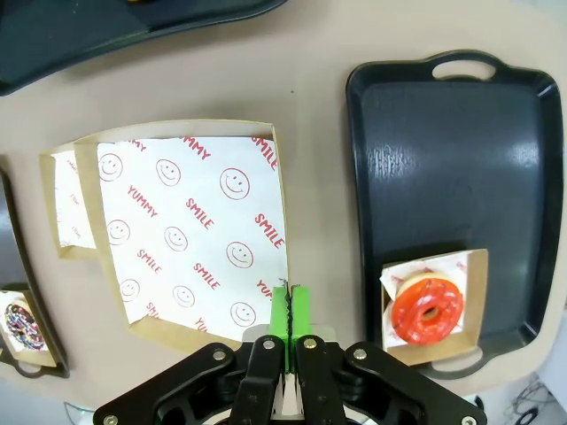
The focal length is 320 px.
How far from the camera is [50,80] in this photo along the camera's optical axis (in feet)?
1.058

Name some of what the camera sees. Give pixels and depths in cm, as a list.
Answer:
- held box (66, 208): 35.9 cm
- red donut (427, 310): 33.9 cm

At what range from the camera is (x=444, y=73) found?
299 mm

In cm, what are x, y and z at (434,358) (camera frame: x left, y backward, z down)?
(-19.4, -35.8, 17.9)

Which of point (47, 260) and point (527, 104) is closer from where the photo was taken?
point (527, 104)

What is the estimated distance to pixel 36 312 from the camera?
1.271 ft

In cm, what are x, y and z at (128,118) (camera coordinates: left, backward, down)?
(18.2, -33.4, -11.9)

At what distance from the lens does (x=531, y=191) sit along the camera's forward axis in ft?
1.072

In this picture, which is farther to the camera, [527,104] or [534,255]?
[534,255]

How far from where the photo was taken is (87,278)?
0.393 metres

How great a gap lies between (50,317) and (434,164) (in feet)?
2.002

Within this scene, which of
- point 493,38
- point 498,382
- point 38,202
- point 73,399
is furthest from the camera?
point 73,399

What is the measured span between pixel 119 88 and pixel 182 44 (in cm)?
9.3

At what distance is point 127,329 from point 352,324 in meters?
0.317

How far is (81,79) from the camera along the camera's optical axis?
0.322m

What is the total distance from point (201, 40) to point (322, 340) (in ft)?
1.089

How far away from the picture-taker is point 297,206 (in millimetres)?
352

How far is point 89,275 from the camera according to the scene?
391 mm
